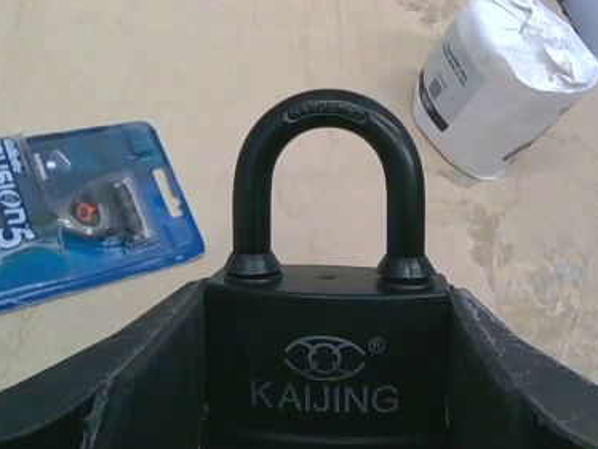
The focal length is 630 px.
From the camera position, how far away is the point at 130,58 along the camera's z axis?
0.44 meters

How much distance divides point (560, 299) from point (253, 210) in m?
0.41

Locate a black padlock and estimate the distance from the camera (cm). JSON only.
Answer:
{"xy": [323, 419], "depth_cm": 12.6}

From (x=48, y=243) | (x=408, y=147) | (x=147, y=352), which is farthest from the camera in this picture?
(x=48, y=243)

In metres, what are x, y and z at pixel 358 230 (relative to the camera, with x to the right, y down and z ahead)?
(0.043, 0.004, 0.442)

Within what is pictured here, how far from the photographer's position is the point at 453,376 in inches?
4.93

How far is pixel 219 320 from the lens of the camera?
5.16 inches

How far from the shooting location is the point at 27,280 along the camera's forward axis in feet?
1.11

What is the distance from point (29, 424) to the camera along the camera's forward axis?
0.256 feet

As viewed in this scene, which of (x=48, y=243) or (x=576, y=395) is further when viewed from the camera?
(x=48, y=243)

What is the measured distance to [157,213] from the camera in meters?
0.39

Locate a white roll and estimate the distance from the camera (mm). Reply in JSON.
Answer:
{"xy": [501, 83], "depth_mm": 434}

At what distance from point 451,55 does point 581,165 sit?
8.09 inches

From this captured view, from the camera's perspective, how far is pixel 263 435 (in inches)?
5.04

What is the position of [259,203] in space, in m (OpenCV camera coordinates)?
(-0.008, -0.004, 0.133)

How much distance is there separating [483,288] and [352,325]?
0.36 m

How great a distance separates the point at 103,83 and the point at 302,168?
0.477 feet

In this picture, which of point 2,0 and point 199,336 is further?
point 2,0

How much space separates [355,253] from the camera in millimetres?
432
